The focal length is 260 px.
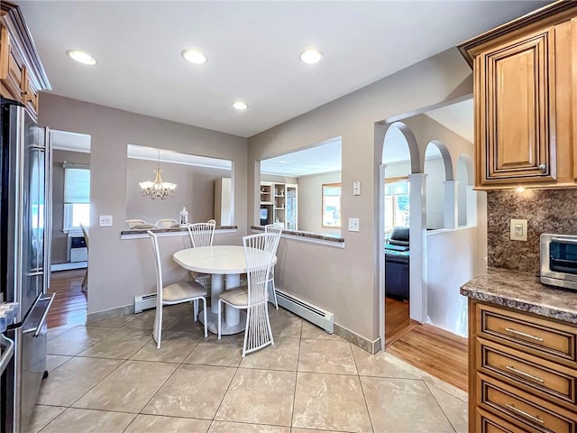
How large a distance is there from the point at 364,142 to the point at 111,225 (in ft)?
9.37

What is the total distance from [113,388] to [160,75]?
240cm

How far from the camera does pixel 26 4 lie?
138 cm

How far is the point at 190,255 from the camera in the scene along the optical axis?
2717 mm

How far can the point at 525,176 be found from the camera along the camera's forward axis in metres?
1.28

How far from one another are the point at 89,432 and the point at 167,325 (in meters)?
1.33

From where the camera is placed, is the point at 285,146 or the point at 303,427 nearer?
the point at 303,427

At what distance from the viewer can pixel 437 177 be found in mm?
5723

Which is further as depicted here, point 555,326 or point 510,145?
point 510,145

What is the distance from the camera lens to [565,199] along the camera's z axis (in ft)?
4.65

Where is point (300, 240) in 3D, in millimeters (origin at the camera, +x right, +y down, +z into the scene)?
(147, 289, 3100)

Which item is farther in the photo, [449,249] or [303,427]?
[449,249]

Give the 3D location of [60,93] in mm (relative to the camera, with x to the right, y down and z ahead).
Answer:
(-2246, -1214, 2529)

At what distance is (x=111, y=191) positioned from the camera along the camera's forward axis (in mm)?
2875

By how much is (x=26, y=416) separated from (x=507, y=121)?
297 centimetres

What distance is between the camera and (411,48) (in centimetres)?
175

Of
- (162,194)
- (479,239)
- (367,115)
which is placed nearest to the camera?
(367,115)

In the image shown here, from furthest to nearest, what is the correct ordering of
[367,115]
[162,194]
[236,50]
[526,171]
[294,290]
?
[162,194] → [294,290] → [367,115] → [236,50] → [526,171]

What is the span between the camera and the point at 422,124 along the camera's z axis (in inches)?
120

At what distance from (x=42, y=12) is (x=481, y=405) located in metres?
3.12

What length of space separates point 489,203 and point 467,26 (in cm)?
110

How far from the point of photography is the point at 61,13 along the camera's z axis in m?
1.47

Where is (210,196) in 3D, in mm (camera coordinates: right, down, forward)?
(-2014, -524, 6621)
